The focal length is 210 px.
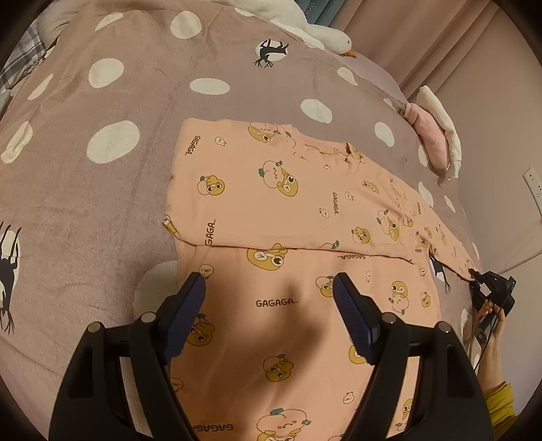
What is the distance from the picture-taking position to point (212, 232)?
0.517 feet

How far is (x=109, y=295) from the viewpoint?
4.21 inches

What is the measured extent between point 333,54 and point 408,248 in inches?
30.40

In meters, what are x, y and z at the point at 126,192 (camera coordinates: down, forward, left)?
(-0.027, 0.147, 0.125)

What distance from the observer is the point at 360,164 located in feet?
0.991

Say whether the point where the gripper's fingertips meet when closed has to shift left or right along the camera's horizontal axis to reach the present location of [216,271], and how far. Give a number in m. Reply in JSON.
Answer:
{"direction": "left", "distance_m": 0.039}

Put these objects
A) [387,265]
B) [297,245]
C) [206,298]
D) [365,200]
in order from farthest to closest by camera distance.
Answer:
1. [365,200]
2. [387,265]
3. [297,245]
4. [206,298]

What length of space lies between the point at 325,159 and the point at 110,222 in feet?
0.855

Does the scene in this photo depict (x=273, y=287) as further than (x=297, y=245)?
No

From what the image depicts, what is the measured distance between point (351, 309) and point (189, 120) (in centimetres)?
24.5

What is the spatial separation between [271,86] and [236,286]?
33.8 cm

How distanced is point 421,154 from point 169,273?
25.31 inches

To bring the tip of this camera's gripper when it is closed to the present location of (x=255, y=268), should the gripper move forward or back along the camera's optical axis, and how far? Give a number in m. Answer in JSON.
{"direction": "forward", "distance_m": 0.027}

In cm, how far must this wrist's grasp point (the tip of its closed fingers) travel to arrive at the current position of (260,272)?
2.9

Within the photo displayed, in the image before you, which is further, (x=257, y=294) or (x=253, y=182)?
(x=253, y=182)

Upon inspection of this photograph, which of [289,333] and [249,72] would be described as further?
[249,72]

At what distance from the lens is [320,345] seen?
0.472ft

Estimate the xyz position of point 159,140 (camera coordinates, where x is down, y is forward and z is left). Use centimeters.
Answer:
(-8.7, 18.4, 11.7)

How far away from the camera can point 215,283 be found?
0.461 ft

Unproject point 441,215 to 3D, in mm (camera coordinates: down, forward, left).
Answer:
(-19, 381, -417)

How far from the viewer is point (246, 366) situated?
11.8 centimetres

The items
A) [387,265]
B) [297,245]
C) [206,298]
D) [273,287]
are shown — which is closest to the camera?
[206,298]

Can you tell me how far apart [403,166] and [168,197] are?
45.8 cm

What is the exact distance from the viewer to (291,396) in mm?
114

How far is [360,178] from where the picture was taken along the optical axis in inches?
11.13

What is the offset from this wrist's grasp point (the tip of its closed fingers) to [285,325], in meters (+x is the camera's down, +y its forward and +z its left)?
(0.041, 0.013, -0.011)

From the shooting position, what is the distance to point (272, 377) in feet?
0.391
